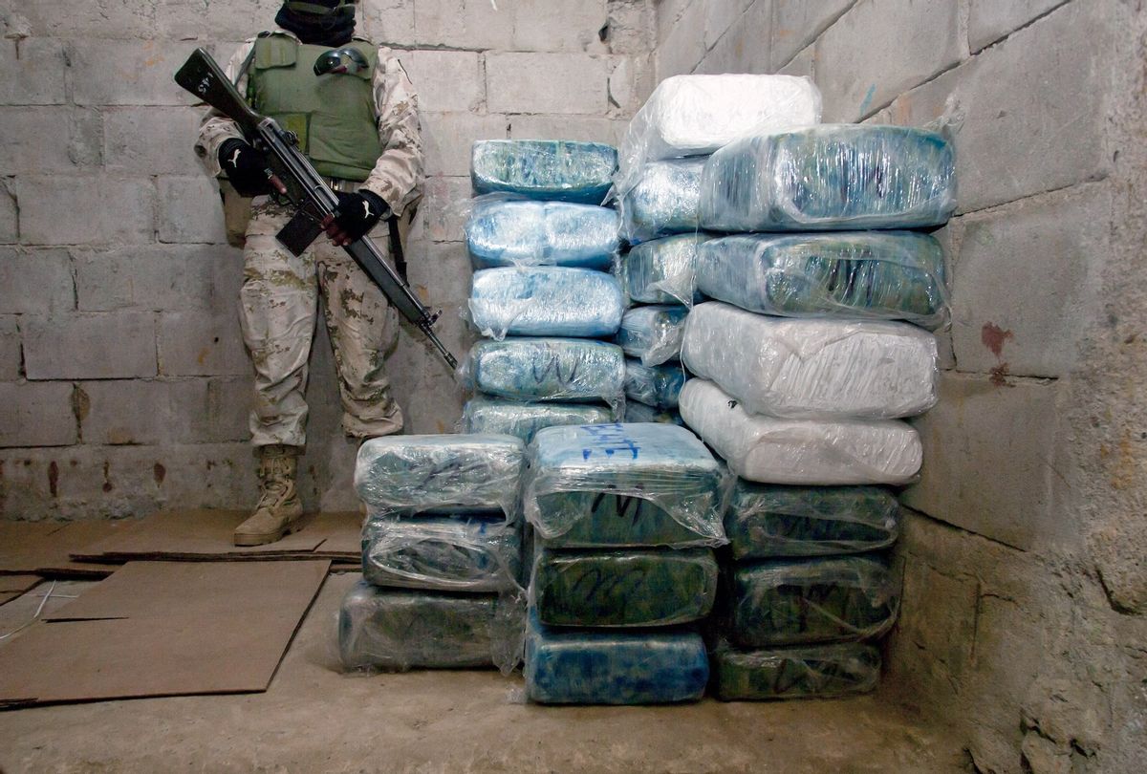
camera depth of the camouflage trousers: 2.69 metres.
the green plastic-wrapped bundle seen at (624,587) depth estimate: 1.66 metres.
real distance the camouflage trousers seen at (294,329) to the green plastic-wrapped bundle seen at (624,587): 1.45 metres.
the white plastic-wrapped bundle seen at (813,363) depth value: 1.62 metres.
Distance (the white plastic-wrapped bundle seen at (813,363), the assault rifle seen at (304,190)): 1.54 metres.
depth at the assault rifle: 2.54 metres.
